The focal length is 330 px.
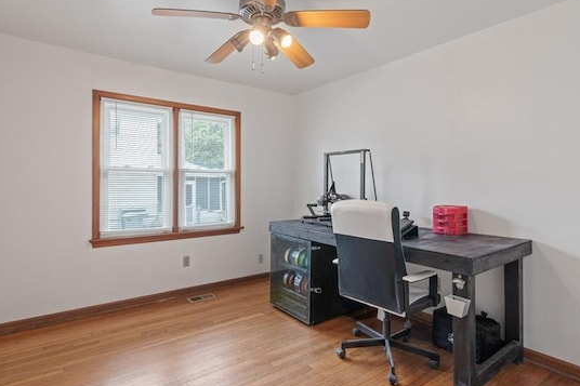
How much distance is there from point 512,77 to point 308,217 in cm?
206

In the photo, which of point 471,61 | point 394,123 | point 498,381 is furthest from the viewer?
point 394,123

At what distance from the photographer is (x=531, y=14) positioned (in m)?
2.42

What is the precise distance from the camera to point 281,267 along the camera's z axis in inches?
131

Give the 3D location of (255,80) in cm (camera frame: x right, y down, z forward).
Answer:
(-42, -137, 392)

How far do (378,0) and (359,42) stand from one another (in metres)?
0.65

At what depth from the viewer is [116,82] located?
3.19m

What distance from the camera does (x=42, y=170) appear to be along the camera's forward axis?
2.83 meters

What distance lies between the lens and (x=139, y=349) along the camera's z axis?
2.51 metres

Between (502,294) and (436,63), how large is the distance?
6.49ft

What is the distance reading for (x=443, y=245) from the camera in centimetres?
227

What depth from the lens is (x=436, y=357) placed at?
235 cm

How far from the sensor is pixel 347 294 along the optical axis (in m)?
2.47

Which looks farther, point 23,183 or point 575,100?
point 23,183

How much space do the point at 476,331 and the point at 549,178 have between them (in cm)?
117

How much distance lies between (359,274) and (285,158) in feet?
8.25

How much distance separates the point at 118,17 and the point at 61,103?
1097 mm

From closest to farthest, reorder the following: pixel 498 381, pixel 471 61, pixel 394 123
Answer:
1. pixel 498 381
2. pixel 471 61
3. pixel 394 123

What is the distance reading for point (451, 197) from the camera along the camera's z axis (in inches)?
114

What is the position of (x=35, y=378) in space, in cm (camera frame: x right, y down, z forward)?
(-166, 120, 210)

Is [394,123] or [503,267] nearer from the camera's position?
[503,267]

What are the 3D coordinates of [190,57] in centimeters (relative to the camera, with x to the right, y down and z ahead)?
(-99, -135, 317)
